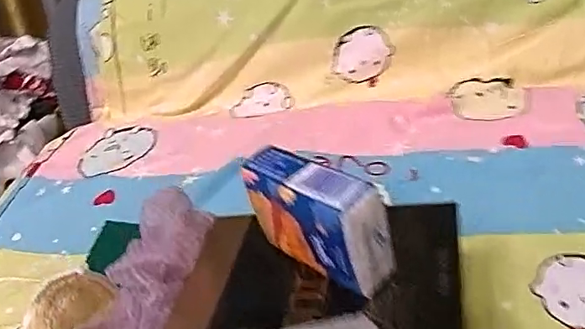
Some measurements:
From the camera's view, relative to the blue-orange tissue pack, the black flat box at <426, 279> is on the right.
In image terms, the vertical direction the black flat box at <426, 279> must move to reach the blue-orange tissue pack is up.
